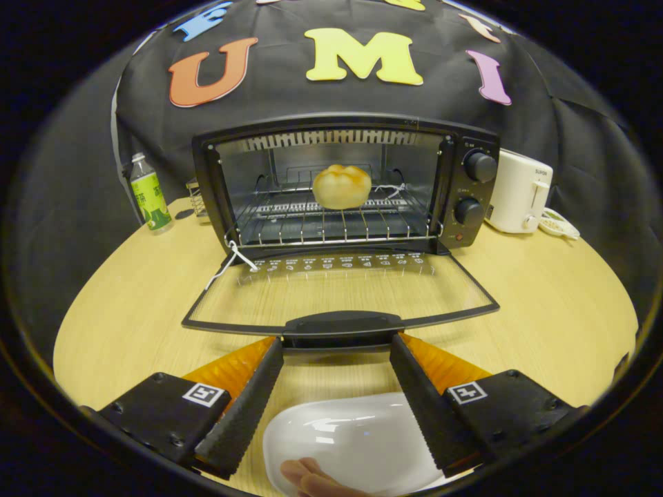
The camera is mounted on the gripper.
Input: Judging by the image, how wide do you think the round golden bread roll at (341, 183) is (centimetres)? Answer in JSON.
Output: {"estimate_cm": 6.3}
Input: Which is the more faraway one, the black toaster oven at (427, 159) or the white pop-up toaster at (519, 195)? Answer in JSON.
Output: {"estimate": "white pop-up toaster"}
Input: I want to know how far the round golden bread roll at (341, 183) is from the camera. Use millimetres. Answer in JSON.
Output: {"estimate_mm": 225}
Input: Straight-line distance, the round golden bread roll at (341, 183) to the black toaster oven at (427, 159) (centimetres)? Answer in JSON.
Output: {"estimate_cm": 11.2}
